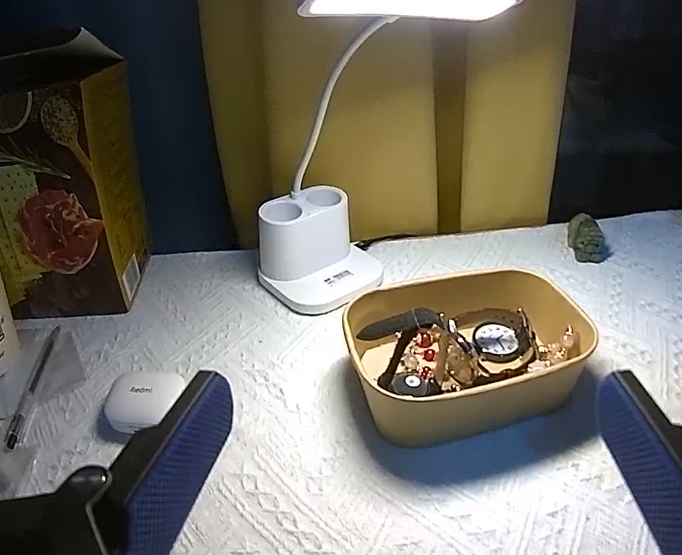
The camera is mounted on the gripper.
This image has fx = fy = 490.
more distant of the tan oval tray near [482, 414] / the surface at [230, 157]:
The surface at [230, 157]
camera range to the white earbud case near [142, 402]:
307mm
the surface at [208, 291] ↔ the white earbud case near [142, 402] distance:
166mm
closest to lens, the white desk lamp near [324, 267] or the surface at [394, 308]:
The surface at [394, 308]
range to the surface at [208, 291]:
456mm
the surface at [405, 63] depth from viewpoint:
431mm
